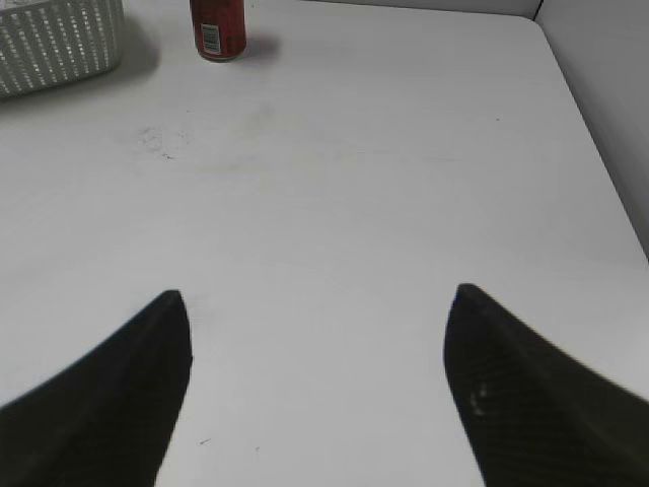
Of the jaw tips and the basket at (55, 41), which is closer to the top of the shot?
The basket at (55, 41)
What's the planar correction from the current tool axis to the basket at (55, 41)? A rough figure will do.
Left by 0.23 m, up by 0.04 m
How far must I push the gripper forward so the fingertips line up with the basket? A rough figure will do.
0.37 m
